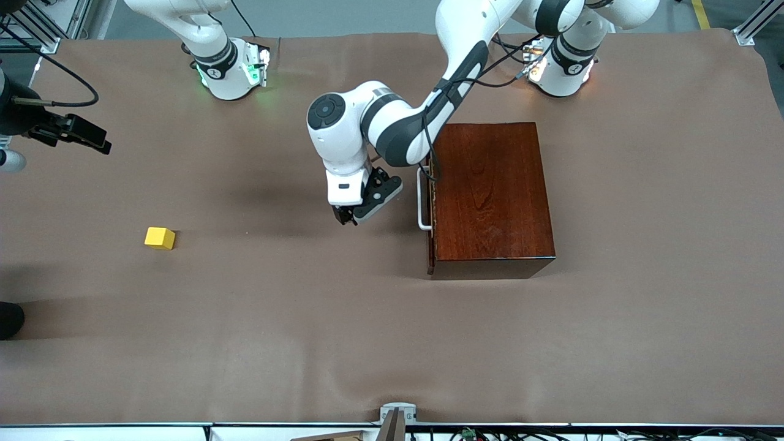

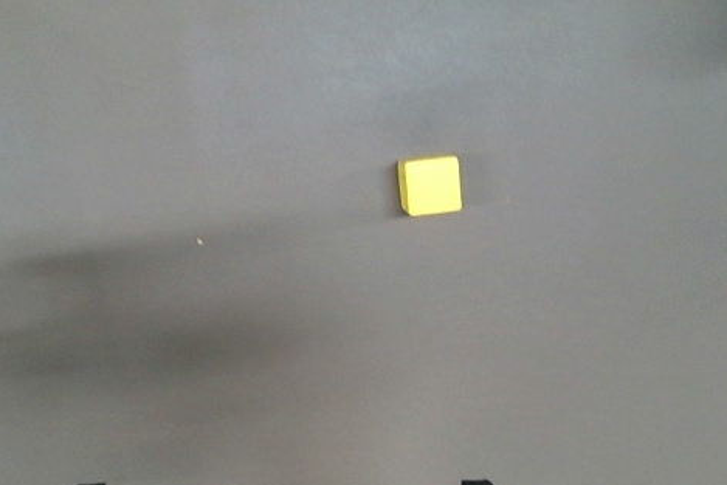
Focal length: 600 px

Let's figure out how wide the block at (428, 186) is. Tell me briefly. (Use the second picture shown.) The block at (428, 186): about 5.7 centimeters.
